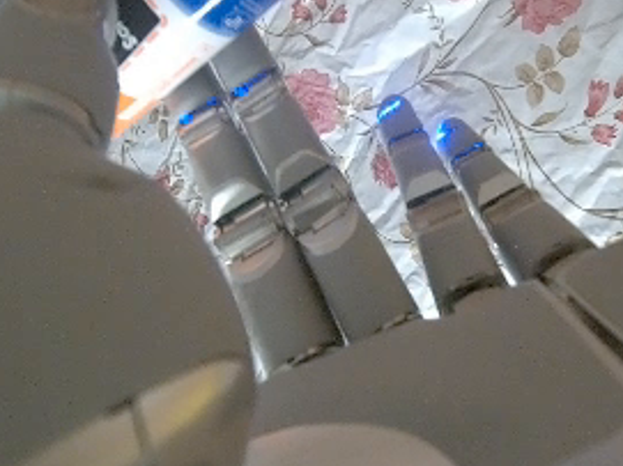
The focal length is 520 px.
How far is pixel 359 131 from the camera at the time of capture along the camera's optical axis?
548 millimetres

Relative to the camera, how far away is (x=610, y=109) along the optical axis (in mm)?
401

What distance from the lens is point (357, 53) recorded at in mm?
537

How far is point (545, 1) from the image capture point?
0.431 meters

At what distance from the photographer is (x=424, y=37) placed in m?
0.498

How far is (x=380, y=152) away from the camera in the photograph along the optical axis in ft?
1.759

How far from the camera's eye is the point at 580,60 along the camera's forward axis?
16.32 inches

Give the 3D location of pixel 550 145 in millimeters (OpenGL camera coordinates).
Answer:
(213, 71, -428)

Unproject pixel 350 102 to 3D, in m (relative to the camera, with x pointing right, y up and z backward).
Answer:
(0.046, 0.131, -0.550)

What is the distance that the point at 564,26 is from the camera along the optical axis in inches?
16.62

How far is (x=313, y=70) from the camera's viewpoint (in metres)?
0.566

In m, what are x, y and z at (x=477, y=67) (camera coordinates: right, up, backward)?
(0.160, 0.146, -0.467)
